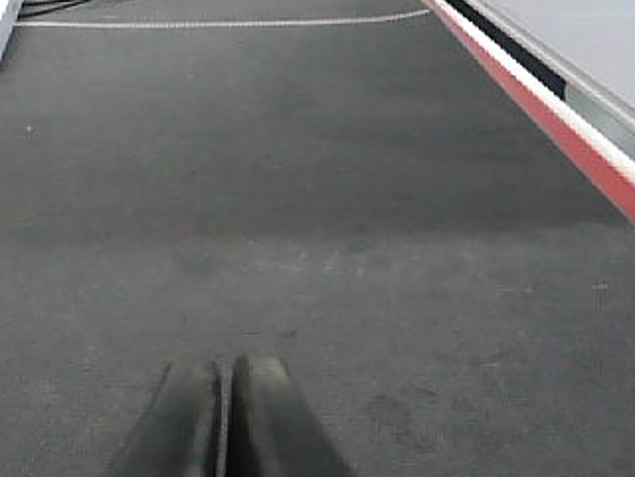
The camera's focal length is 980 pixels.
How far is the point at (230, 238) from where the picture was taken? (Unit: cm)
63.8 cm.
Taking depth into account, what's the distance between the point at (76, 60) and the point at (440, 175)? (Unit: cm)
53.6 cm.
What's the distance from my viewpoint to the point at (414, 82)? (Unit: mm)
1012 mm.
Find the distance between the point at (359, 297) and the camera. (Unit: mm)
563 mm.
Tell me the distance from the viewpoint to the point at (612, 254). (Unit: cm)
62.4 cm.
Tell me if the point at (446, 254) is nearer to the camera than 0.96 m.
Yes.
